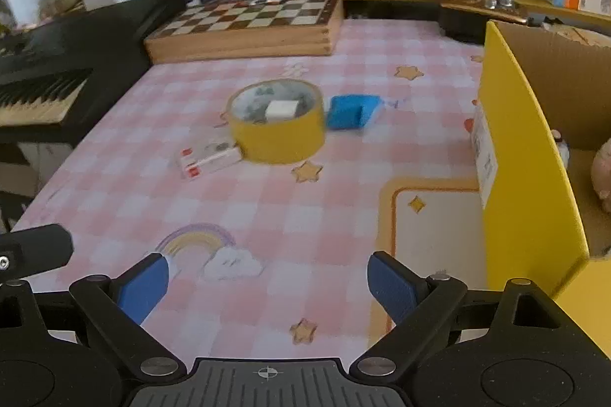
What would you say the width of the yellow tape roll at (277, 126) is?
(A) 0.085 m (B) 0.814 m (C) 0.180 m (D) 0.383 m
(A)
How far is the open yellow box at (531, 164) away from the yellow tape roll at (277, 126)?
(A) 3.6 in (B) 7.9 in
(B)
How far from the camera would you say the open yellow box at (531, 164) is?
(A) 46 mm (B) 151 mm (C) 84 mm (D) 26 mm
(B)
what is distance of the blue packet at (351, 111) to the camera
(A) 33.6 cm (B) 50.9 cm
(A)
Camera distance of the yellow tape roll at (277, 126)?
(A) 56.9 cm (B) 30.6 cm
(B)
